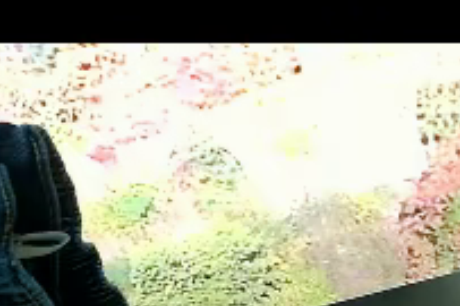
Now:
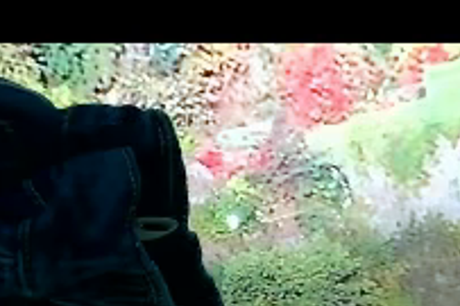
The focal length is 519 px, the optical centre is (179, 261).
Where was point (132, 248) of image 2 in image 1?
[8, 267]
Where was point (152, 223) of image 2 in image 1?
[41, 238]
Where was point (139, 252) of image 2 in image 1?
[16, 271]
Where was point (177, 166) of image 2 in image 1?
[59, 178]
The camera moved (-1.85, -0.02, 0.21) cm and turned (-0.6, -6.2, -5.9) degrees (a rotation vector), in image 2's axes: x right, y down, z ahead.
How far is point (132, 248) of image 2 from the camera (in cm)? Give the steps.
Same point in image 1: (8, 267)
Lens distortion: small
With the camera's turn undone = (8, 267) rotated by (0.6, 6.2, 5.9) degrees = (69, 247)
Shift in x = 69 - 132 = -63 px
Pixels from centre = 69 - 179 = -110 px
Depth = (focal length · move right - pixels from centre · move ahead) / shift = (519 · (-1.85) - (-110) · 0.21) / (-63) = (-960.15 - (-23.1)) / (-63) = -937.05 / (-63) = 14.9 cm
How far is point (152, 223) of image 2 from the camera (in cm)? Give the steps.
Same point in image 1: (41, 238)
Lens distortion: small
With the camera's turn undone = (41, 238) rotated by (0.6, 6.2, 5.9) degrees = (103, 222)
Shift in x = 103 - 152 = -49 px
Pixels from centre = 103 - 179 = -76 px
Depth = (focal length · move right - pixels from centre · move ahead) / shift = (519 · (-1.85) - (-76) · 0.21) / (-49) = (-960.15 - (-15.96)) / (-49) = -944.19 / (-49) = 19.3 cm
